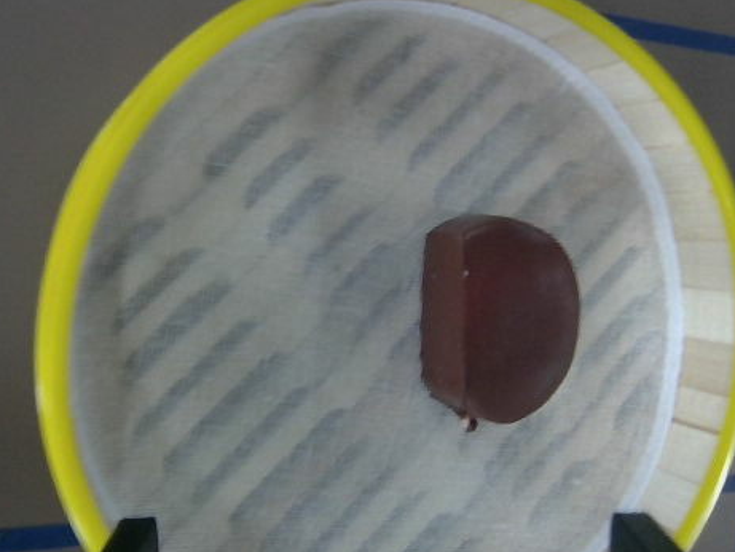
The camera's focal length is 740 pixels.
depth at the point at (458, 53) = 24.8 cm
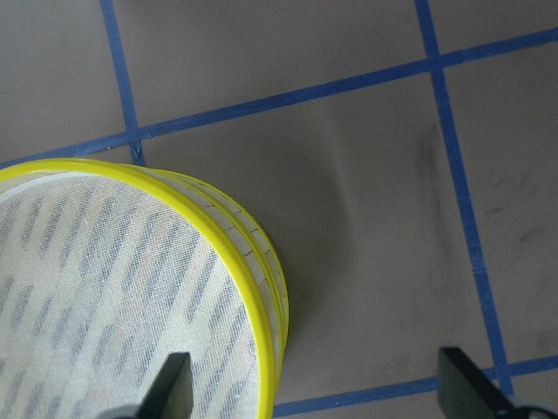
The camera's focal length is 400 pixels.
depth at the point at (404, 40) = 30.4 cm
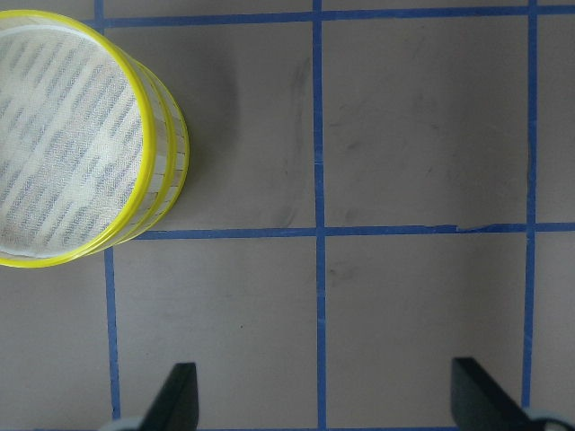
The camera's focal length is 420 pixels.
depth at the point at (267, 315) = 47.6 cm
